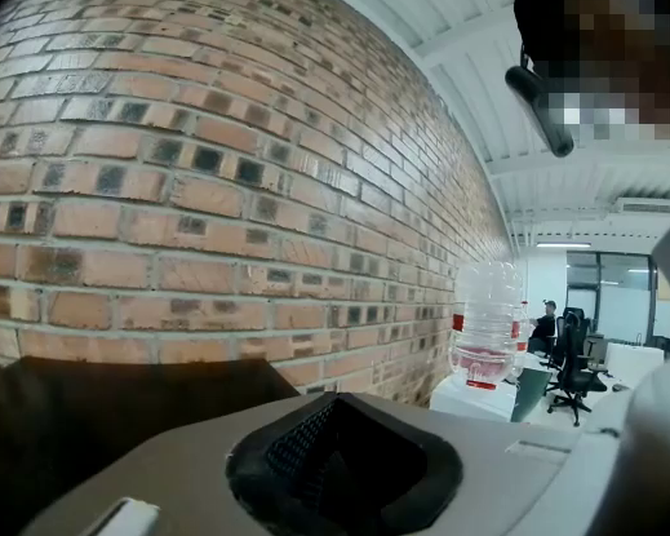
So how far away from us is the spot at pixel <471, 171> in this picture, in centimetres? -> 125.3 centimetres
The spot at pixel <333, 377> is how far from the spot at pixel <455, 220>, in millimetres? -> 936 millimetres
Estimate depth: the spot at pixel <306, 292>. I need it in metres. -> 0.371 metres
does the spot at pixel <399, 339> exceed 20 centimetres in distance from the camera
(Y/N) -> Y
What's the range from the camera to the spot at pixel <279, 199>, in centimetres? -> 34.0 centimetres
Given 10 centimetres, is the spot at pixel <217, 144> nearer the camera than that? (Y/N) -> N
